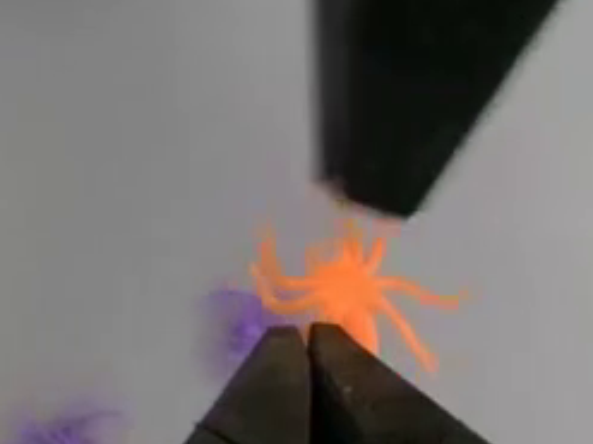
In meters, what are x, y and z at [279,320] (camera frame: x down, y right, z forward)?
(0.028, -0.005, 0.219)

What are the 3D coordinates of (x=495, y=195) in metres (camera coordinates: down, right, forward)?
(-0.009, 0.069, 0.283)

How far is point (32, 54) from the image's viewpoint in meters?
0.21

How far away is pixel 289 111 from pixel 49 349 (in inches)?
4.37

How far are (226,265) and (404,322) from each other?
6.0 centimetres

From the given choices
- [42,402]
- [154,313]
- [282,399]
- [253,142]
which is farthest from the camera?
[253,142]

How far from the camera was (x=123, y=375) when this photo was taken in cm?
19.1

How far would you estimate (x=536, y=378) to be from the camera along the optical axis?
0.26 m

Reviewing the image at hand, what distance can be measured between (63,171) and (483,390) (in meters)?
0.14

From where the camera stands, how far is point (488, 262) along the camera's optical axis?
269 mm

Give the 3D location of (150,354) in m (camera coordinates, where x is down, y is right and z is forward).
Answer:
(0.034, -0.038, 0.197)

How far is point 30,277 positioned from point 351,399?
129mm

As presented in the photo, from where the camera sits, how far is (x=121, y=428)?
0.607 ft

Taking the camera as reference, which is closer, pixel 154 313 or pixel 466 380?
pixel 154 313

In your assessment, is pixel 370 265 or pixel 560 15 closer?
pixel 370 265

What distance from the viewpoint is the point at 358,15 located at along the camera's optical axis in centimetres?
9.2

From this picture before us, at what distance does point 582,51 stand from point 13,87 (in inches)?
9.60

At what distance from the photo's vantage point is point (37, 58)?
214 mm

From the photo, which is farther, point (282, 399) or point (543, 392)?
point (543, 392)

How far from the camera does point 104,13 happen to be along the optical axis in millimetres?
232

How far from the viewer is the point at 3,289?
18.4cm

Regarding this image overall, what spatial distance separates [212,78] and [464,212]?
98 mm

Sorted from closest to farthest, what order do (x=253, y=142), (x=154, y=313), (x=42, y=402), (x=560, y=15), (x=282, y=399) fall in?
1. (x=282, y=399)
2. (x=42, y=402)
3. (x=154, y=313)
4. (x=253, y=142)
5. (x=560, y=15)
